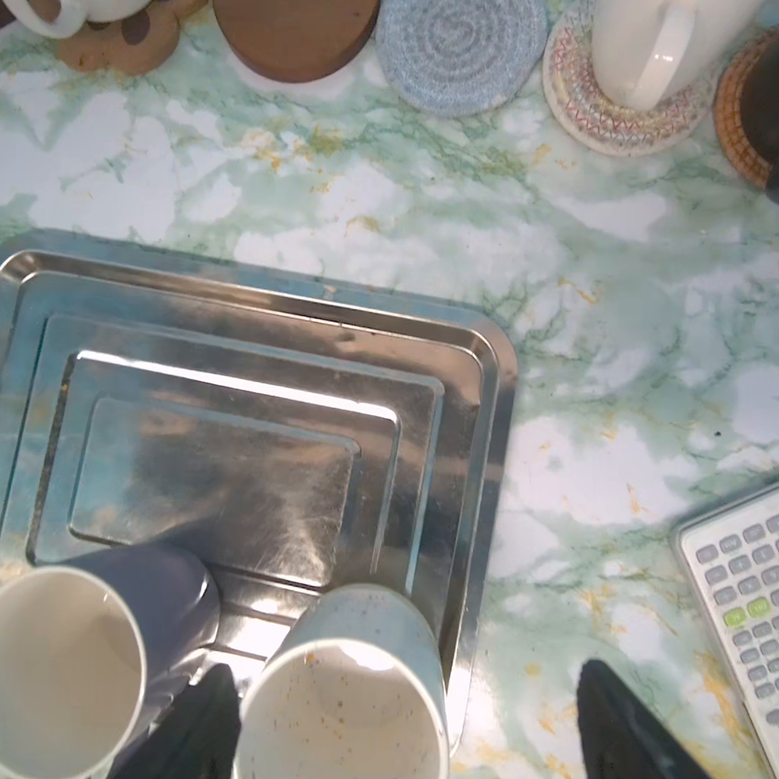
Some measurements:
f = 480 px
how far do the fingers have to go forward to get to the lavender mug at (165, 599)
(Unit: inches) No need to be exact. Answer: About 4 inches along the axis.
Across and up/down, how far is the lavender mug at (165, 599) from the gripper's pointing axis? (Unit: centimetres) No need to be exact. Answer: Go 12 centimetres left and 10 centimetres down.
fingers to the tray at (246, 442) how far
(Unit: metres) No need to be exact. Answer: My estimate: 0.23 metres.
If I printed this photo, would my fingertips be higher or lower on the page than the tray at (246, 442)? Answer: The fingertips are lower in the photo.
